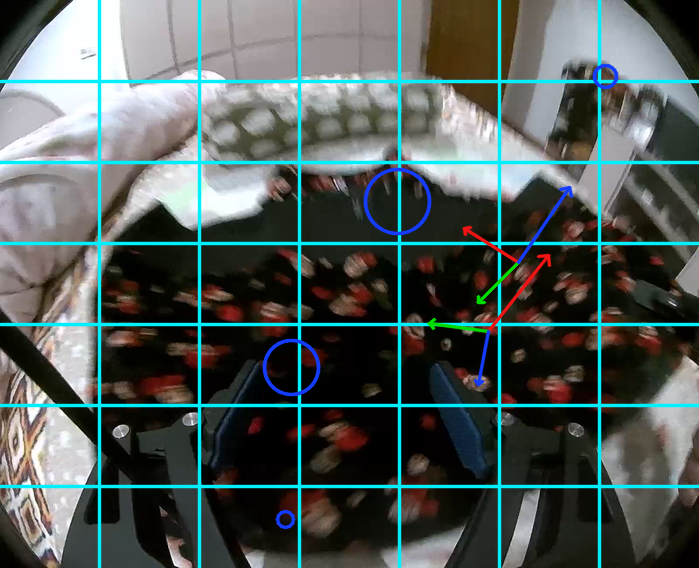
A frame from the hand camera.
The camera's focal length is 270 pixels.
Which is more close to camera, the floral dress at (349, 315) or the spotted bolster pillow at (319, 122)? the floral dress
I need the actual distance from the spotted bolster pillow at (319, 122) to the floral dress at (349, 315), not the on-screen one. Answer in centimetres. 32.6cm
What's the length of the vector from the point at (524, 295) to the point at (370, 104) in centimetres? 37.0cm
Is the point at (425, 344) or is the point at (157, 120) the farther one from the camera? the point at (157, 120)
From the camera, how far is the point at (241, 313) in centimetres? 16.6cm
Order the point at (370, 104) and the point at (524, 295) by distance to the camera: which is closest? the point at (524, 295)
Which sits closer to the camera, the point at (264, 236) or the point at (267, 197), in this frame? the point at (264, 236)
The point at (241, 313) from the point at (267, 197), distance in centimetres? 15.2cm
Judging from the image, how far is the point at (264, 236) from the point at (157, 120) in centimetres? 47.0cm
